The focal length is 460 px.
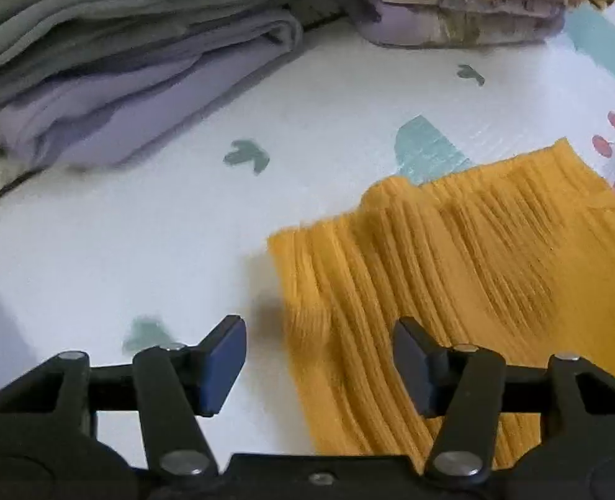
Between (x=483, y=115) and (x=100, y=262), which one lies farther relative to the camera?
(x=483, y=115)

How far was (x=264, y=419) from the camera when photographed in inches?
7.85

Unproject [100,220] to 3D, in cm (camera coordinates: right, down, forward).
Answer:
(-10.9, -1.4, 22.5)

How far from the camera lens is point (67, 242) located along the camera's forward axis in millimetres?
216

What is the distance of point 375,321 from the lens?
200mm

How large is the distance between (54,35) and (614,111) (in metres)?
0.454

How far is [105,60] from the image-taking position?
20.2 cm

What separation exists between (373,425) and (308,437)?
0.031 metres

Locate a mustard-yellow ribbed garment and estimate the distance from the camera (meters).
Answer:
(475, 268), 0.219 meters

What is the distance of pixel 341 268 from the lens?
208 millimetres

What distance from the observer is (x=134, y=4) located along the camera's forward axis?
6.78 inches

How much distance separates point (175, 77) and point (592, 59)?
422 millimetres

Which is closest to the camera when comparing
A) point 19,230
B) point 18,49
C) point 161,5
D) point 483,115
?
point 18,49

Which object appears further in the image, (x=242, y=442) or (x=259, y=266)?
(x=259, y=266)

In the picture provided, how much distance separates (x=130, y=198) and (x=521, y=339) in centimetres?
21.4

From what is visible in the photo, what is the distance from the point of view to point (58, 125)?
0.663 feet

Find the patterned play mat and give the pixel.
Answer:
(171, 206)

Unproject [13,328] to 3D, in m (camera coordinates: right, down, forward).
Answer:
(-0.145, 0.041, 0.192)

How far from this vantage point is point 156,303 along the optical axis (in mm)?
213
